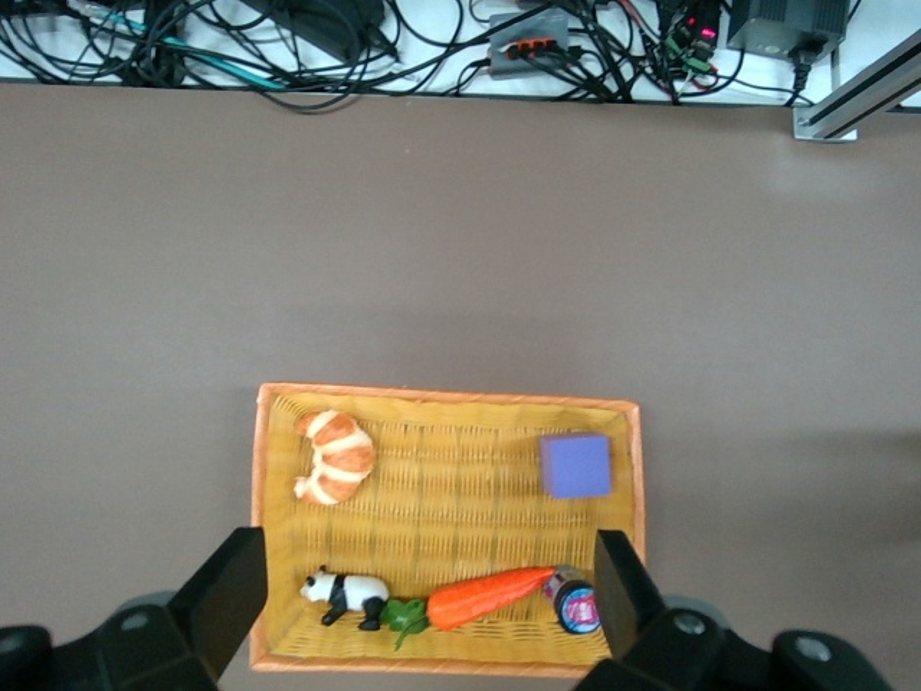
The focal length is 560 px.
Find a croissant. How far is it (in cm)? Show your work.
Location: (336, 455)
Edges: (333, 504), (337, 411)
Size in the image = sqrt((337 - 333)**2 + (504 - 411)**2) = 93 px
True size ~ 9.7 cm
Depth = focal length * true size / size in the image = 560 * 9.7 / 93 = 58.4 cm
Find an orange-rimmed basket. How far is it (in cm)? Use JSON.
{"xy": [261, 477], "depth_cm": 56.0}
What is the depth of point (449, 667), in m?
0.551
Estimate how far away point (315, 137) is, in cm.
65.1
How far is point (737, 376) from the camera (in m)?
0.663
